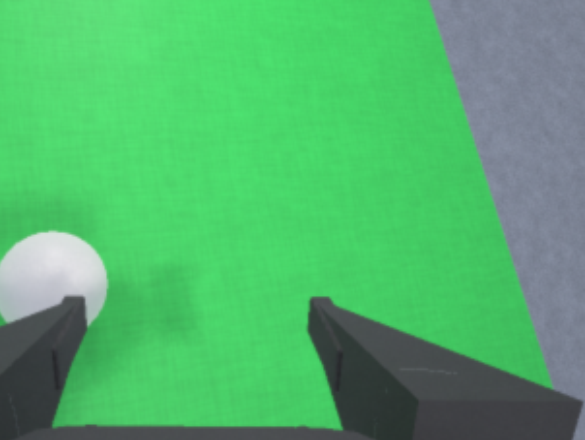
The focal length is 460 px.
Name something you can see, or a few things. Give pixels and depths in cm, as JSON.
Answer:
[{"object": "ball", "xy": [49, 276], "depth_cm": 22.9}]

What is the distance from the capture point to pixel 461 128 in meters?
0.528

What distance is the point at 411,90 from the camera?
0.510 metres

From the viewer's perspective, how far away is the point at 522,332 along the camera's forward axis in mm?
485

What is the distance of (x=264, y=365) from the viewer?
0.349 meters

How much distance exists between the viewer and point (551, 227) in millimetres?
1873

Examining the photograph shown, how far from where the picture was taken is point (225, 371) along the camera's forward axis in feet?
1.090

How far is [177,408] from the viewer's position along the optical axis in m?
0.308

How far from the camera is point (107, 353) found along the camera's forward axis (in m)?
0.293
